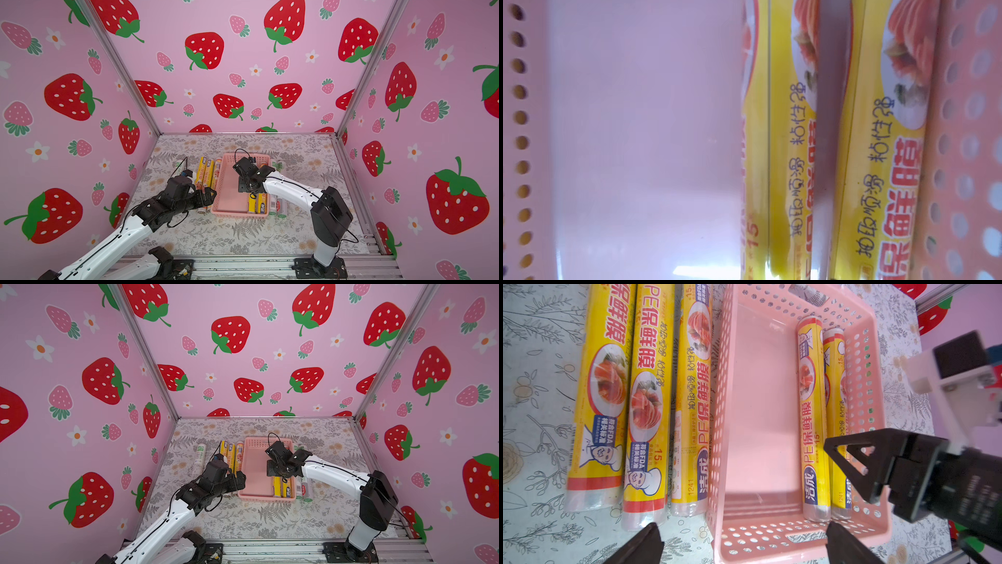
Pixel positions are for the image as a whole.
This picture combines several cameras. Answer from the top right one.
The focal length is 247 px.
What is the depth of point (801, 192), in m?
0.116
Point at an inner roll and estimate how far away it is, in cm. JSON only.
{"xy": [777, 134], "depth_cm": 11.2}
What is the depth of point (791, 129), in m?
0.112
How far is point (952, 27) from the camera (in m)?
0.107
